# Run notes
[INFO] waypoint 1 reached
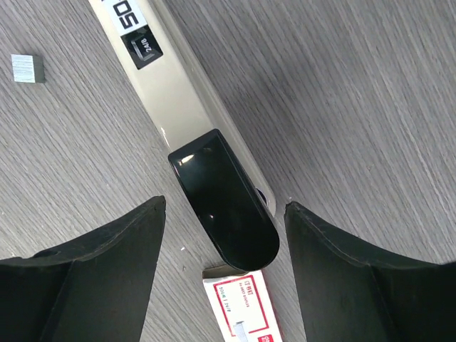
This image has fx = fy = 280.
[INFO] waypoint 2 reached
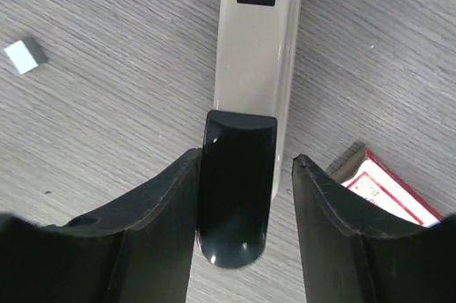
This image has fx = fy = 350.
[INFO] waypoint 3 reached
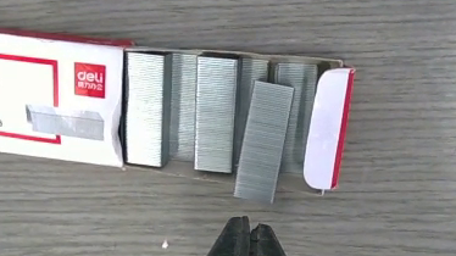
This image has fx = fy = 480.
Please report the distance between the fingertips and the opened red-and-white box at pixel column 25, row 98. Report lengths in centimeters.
8.2
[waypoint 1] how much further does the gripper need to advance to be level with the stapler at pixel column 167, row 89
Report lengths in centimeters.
2.0
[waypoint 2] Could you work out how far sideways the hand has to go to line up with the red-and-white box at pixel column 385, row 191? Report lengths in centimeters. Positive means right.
6.8
